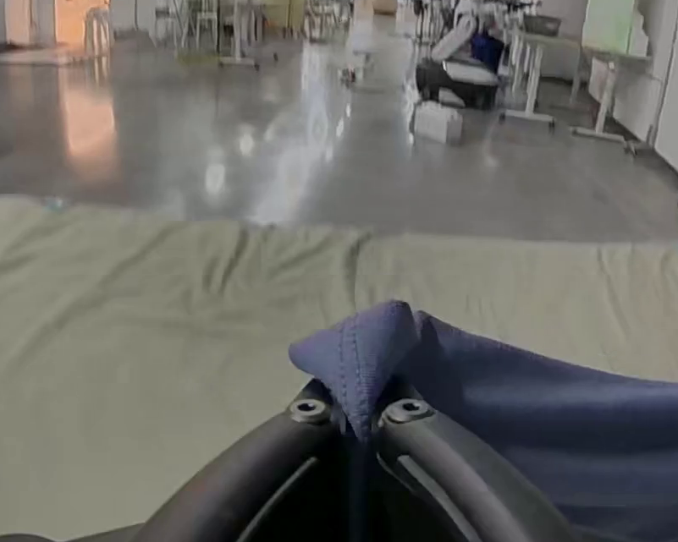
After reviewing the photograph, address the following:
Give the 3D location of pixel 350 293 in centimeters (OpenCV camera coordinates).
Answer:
(1.8, 3.6, 75.7)

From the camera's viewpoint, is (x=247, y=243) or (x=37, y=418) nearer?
(x=37, y=418)

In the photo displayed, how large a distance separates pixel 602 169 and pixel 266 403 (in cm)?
292.2

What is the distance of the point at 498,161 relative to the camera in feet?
9.060

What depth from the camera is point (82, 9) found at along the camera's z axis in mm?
5746

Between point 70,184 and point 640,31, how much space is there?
393.8 centimetres

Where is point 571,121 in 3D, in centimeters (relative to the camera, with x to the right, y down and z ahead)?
(203.4, -123.5, 372.2)

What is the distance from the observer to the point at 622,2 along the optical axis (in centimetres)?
290.9

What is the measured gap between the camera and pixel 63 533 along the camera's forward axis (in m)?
0.379

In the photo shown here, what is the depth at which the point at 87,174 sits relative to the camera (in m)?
2.304

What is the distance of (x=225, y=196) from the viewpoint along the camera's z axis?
221.9cm

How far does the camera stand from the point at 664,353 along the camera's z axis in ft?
2.085

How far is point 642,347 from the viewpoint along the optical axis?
65.0 cm

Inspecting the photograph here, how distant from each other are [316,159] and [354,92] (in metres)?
1.768

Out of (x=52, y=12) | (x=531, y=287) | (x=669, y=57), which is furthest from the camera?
(x=52, y=12)

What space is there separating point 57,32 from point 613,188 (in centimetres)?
728.3

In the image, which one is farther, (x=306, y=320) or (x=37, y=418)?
(x=306, y=320)

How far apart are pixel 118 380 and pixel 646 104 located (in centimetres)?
384.2

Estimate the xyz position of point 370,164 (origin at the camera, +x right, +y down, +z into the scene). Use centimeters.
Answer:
(17.5, -59.4, 264.5)

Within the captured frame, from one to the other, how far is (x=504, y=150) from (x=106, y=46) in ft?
18.067

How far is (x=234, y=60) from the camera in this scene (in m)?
4.923

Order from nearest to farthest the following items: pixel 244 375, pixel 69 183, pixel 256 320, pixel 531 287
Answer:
pixel 244 375 < pixel 256 320 < pixel 531 287 < pixel 69 183
